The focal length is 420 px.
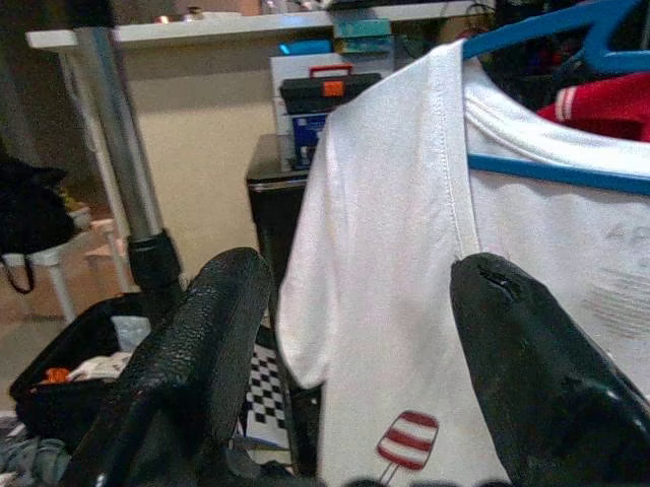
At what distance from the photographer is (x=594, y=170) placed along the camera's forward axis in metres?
0.220

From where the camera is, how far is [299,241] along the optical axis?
36.0cm

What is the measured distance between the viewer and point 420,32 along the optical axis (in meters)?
1.092

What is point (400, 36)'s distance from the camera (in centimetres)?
107.3

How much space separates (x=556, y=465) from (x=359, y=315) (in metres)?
0.284

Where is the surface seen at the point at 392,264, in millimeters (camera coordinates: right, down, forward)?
(47, 18, 304)

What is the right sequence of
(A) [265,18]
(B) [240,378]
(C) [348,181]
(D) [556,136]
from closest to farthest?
(B) [240,378] < (D) [556,136] < (C) [348,181] < (A) [265,18]

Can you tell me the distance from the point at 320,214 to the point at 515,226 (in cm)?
15.5

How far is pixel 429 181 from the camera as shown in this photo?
27.1cm

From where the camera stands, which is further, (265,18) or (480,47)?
(265,18)

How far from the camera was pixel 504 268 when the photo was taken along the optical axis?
8.4 cm

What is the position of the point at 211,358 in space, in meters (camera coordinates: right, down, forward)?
(-0.018, 0.018, 0.062)

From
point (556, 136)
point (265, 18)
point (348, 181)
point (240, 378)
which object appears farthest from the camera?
point (265, 18)

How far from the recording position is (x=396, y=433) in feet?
1.081

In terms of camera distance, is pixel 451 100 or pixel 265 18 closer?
pixel 451 100

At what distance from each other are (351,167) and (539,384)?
0.275 meters

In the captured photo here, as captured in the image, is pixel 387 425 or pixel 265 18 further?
pixel 265 18

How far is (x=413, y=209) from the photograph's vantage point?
281 millimetres

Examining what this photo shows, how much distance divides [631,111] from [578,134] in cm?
4.6

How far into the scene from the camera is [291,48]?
3.527 ft

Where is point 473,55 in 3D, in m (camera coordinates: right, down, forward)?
(0.095, -0.122, 0.269)

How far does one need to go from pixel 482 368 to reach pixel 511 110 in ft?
0.704

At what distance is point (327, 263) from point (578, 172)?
7.80 inches
